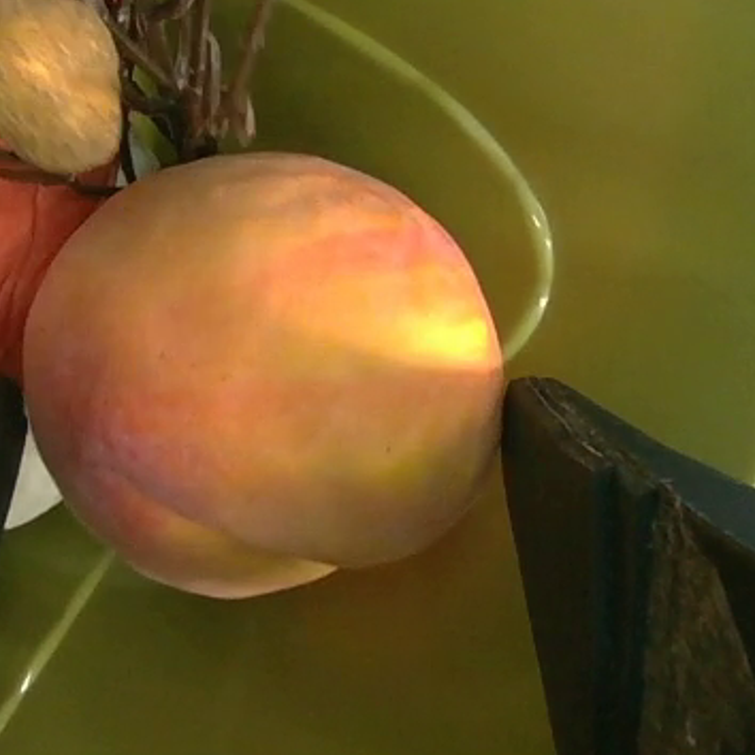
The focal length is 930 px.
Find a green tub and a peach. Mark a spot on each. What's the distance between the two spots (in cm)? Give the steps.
Green tub: at (555, 35), depth ≈ 13.1 cm
Peach: at (265, 350), depth ≈ 11.8 cm
Offset across the image ≈ 6.0 cm
Depth offset = 13.1 − 11.8 = 1.3 cm
Total distance = √(offset across the image² + depth offset²) = √(6.0² + 1.3²) = 6.1 cm
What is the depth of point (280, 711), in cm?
16.1
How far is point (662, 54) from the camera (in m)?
0.123
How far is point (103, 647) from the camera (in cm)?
18.1
